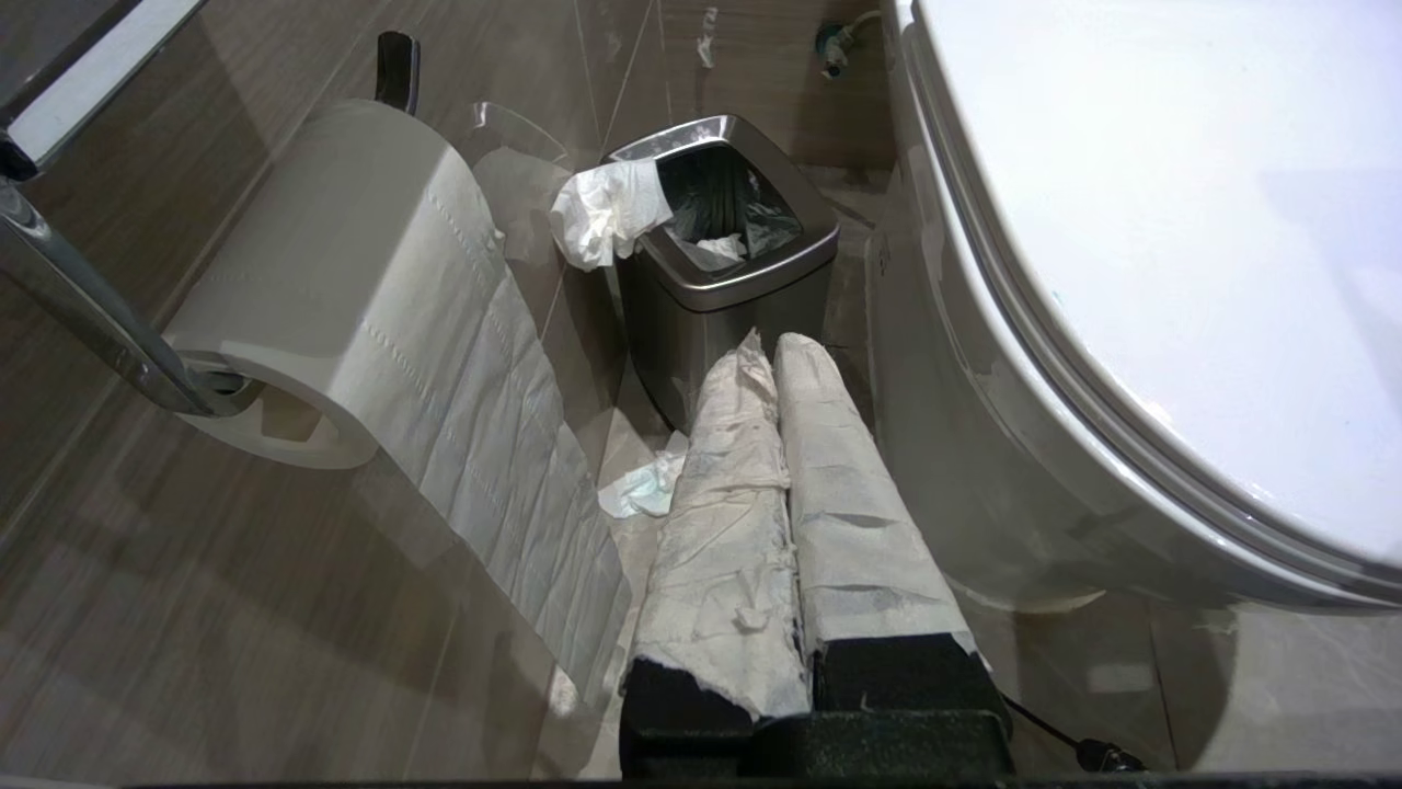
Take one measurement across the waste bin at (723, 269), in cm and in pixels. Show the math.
Physical span: about 22.6 cm
Edge pixels: (619, 286), (835, 251)
Span in the image = sqrt((835 - 619)^2 + (286 - 251)^2) = 219 px
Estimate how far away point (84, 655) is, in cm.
23.0
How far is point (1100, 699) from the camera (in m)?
0.692
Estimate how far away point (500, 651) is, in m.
0.601
